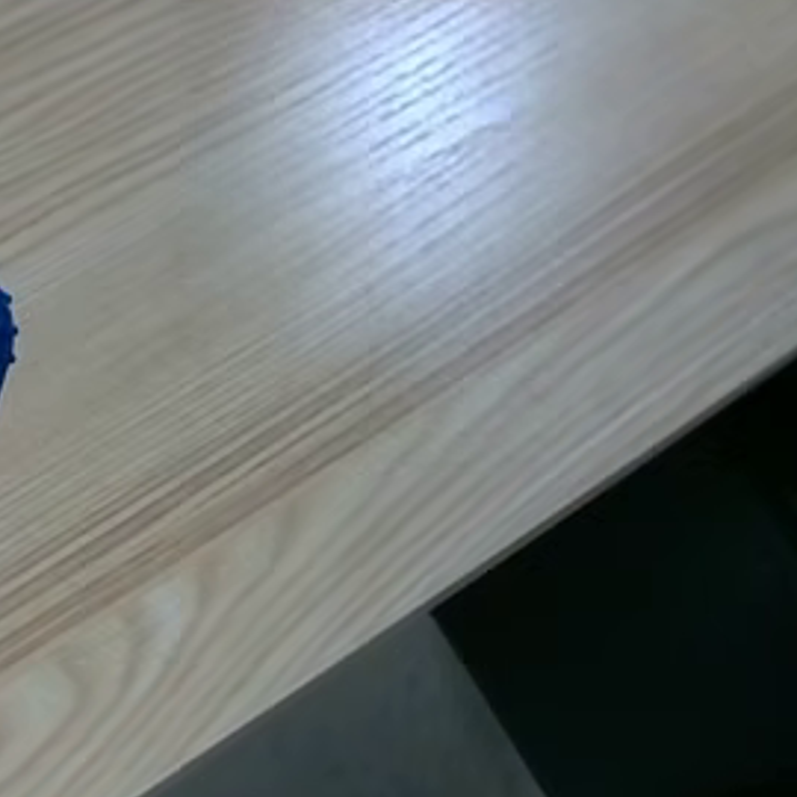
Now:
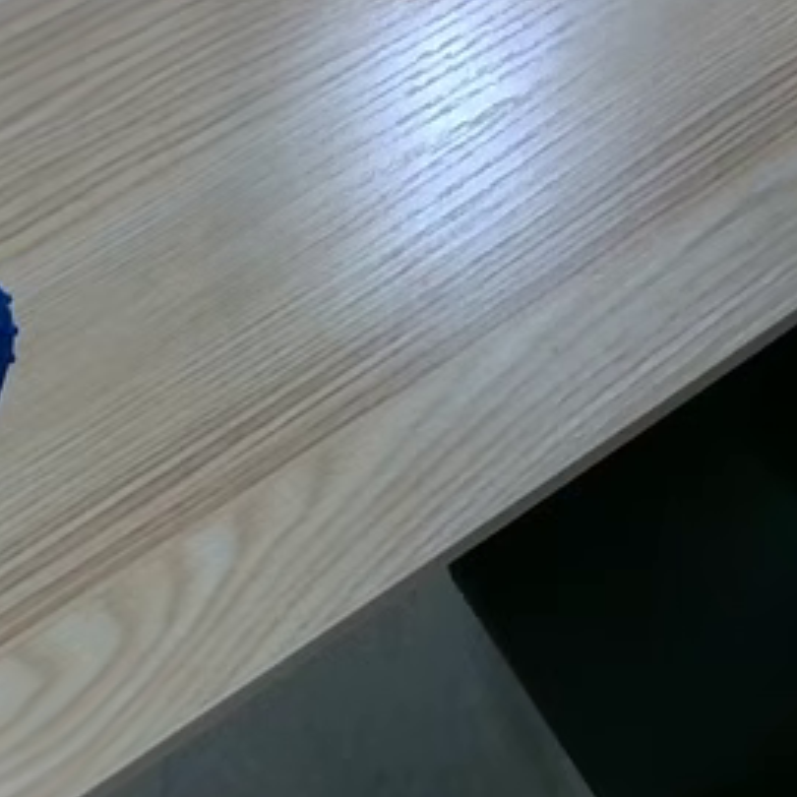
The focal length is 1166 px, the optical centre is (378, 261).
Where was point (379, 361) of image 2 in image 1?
[349, 405]
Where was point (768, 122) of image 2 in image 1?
[757, 156]
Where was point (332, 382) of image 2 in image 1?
[299, 426]
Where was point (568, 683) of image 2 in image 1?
[533, 702]
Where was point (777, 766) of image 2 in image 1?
[743, 788]
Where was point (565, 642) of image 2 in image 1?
[531, 660]
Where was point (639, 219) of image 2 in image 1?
[621, 257]
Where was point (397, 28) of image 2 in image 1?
[371, 47]
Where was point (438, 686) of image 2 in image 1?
[398, 681]
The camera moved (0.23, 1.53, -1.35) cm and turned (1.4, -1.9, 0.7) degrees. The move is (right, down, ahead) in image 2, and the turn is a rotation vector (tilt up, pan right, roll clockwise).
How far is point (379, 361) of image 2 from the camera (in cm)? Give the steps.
Match in image 1: (349, 405)
Lens distortion: small
Corrected for the turn = (349, 405) rotated by (-1.4, 1.9, -0.7) degrees = (390, 434)
Parallax in y = 434 - 361 = 73 px
Pixels from centre = 434 - 261 = 173 px
Depth = (focal length * move down - pixels from centre * move ahead) / parallax = (1166 * 1.53 - 173 * (-1.35)) / 73 = (1783.98 - (-233.55)) / 73 = 2017.53 / 73 = 27.6 cm
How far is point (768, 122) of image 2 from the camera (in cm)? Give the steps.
Match in image 1: (757, 156)
Lens distortion: small
Corrected for the turn = (757, 156) rotated by (-1.4, 1.9, -0.7) degrees = (798, 179)
Parallax in y = 179 - 122 = 57 px
Pixels from centre = 179 - 261 = -82 px
Depth = (focal length * move down - pixels from centre * move ahead) / parallax = (1166 * 1.53 - (-82) * (-1.35)) / 57 = (1783.98 - 110.7) / 57 = 1673.28 / 57 = 29.4 cm
